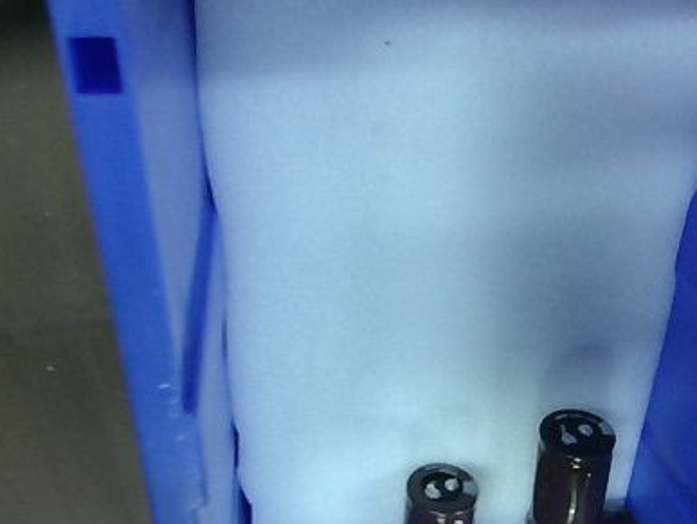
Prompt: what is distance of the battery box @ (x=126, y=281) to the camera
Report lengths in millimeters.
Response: I'd say 190 millimeters.

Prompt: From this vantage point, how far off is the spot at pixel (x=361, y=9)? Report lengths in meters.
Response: 0.261 meters from the camera.

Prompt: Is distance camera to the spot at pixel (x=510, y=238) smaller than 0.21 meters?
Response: no

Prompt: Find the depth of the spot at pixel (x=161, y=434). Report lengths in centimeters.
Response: Estimated at 21.1 centimeters.

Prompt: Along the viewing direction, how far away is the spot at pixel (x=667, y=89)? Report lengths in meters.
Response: 0.285 meters from the camera.

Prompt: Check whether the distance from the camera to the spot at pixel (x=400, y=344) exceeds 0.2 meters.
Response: yes

